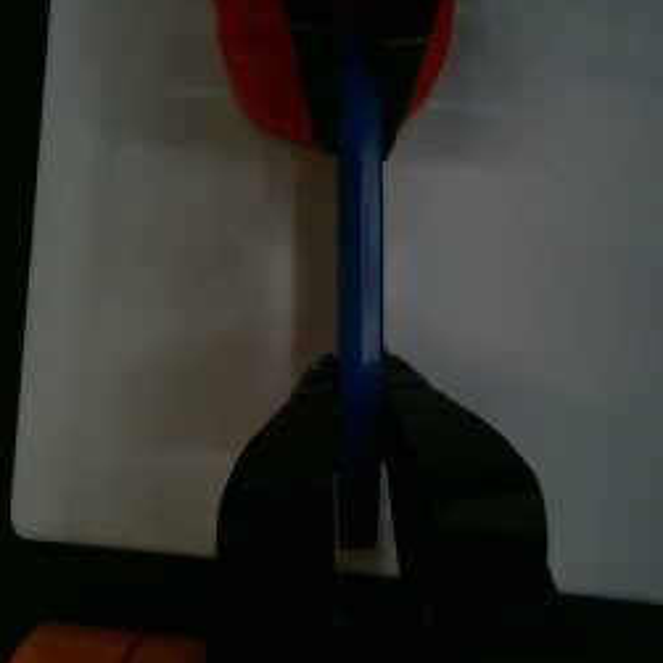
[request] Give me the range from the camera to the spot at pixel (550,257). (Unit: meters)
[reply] Somewhere near 0.151 m.
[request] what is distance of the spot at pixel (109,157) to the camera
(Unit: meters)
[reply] Around 0.166 m.
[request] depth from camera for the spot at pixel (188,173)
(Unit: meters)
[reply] 0.163 m or so.
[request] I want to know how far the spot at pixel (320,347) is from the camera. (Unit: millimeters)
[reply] 155 mm, roughly.
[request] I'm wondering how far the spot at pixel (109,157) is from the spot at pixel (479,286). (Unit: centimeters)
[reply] The distance is about 15.0 cm.
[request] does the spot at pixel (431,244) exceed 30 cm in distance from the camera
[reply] no
